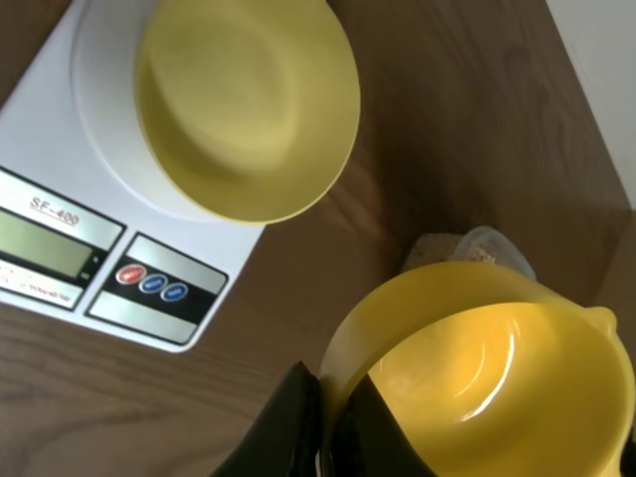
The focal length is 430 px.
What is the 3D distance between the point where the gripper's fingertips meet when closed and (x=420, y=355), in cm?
2.6

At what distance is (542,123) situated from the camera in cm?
53.8

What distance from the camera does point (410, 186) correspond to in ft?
1.335

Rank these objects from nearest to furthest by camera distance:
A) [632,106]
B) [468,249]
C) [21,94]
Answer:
[21,94], [468,249], [632,106]

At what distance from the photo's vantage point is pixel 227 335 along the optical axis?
0.320m

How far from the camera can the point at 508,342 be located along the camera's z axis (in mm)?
104

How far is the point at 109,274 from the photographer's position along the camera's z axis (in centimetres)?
24.3

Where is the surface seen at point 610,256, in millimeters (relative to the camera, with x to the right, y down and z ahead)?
(563, 35, 807)

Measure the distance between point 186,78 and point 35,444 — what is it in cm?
22.9

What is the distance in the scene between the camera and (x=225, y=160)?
0.809 ft

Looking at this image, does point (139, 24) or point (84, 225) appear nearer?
point (139, 24)

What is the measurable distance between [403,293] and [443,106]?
36.5 centimetres

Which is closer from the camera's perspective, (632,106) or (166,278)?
(166,278)

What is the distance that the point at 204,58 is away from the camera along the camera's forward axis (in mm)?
226

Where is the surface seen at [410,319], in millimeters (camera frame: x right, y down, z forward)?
(17, 15, 80)

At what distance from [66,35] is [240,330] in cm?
21.4

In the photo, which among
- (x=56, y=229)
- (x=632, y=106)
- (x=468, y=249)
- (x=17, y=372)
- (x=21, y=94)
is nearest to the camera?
(x=21, y=94)

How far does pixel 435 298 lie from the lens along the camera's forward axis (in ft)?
0.276

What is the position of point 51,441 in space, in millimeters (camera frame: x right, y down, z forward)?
(-160, 122, 260)

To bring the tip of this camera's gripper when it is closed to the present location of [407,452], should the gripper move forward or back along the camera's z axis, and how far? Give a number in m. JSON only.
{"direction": "back", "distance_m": 0.036}

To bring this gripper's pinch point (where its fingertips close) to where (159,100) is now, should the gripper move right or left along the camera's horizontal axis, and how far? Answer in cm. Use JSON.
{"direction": "left", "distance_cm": 8.1}

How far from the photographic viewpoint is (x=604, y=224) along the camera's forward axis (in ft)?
2.462

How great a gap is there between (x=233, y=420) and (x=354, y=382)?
294 mm

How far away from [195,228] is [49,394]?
0.128 m

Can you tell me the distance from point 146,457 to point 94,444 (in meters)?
0.040

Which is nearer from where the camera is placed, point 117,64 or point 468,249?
point 117,64

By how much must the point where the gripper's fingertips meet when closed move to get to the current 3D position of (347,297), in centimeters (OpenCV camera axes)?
(2.5, 1.9, 29.2)
